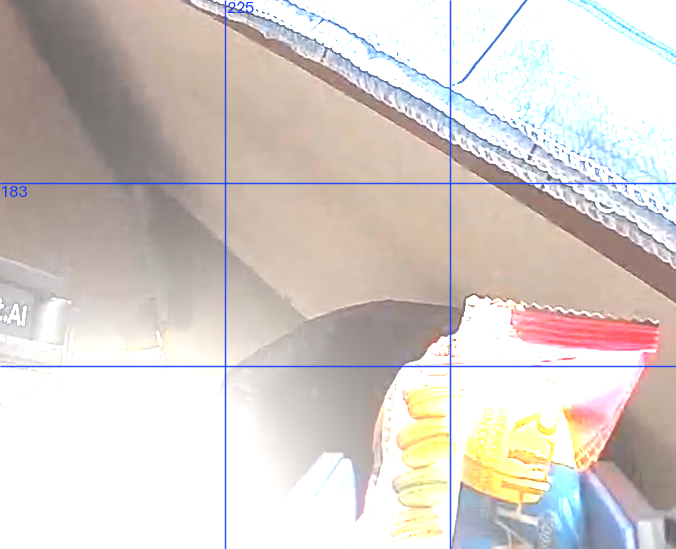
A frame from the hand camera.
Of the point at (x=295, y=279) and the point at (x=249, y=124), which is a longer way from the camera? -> the point at (x=295, y=279)
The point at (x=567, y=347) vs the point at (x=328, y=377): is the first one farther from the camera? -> no
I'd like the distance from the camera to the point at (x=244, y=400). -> roughly 49.2 cm
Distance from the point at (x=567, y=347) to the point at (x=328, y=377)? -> roughly 37.8 cm
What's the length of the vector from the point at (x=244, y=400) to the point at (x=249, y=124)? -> roughly 23.0 cm
